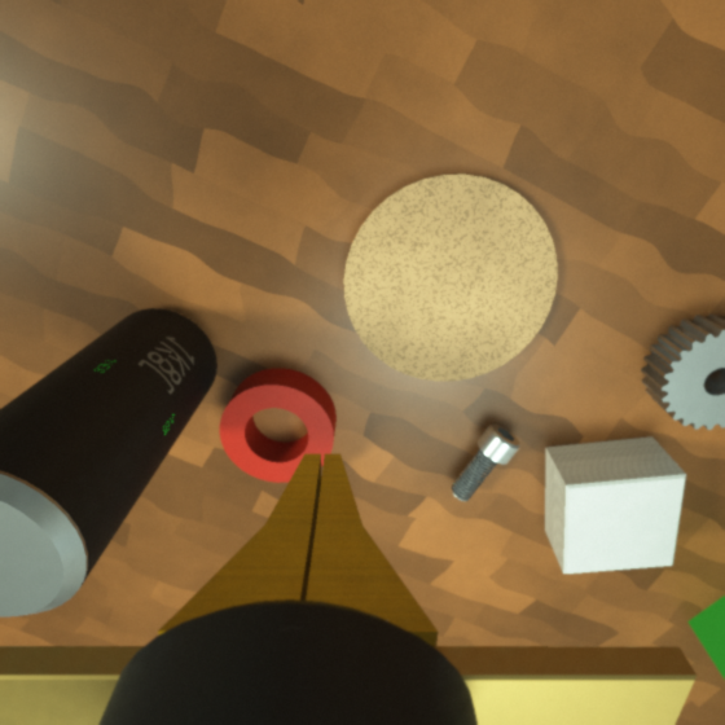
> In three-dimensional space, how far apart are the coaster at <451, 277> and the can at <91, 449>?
around 16.0 centimeters
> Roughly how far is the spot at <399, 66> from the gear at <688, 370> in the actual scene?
around 18.2 centimeters
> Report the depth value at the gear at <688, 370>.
around 23.0 centimeters
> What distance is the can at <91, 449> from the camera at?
around 15.1 centimeters
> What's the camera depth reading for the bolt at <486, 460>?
around 26.1 centimeters
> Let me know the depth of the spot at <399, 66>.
around 20.2 centimeters
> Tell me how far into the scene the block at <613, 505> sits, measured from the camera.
around 24.5 centimeters
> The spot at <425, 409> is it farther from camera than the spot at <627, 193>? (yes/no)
yes
